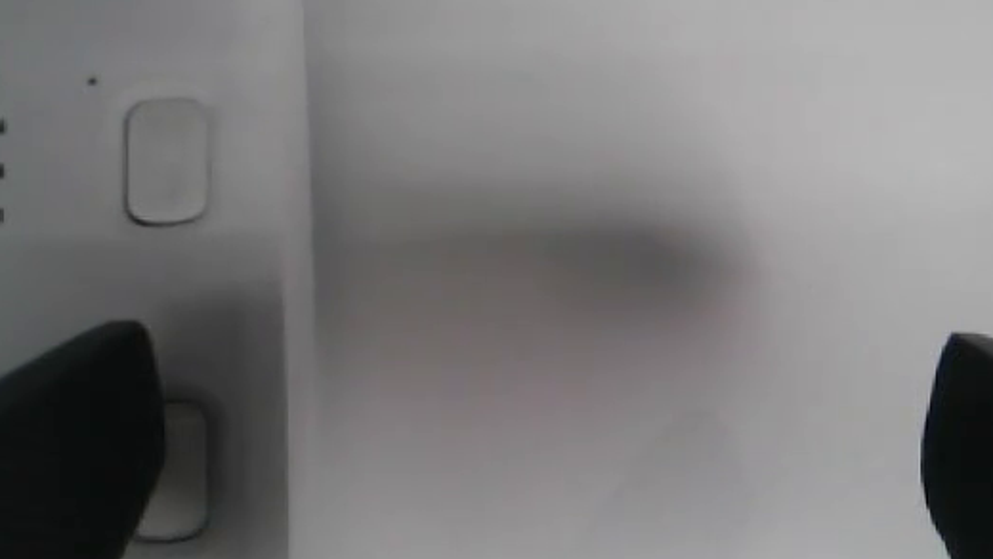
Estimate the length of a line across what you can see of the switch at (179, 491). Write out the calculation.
Real span ≈ 1.6 cm
Edges: (168, 541), (199, 408)
Span in pixels = √((199 - 168)² + (541 - 408)²) = 137 px
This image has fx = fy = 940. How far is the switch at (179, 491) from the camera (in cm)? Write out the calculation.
Distance from the camera = focal length · real span / span in pixels = 940 · 1.6 / 137 = 11.0 cm
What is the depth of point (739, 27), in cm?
16.1
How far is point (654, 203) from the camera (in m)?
0.156
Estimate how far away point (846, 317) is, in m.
0.154
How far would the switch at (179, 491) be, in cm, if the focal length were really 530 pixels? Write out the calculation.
Distance from the camera = focal length · real span / span in pixels = 530 · 1.6 / 137 = 6.2 cm
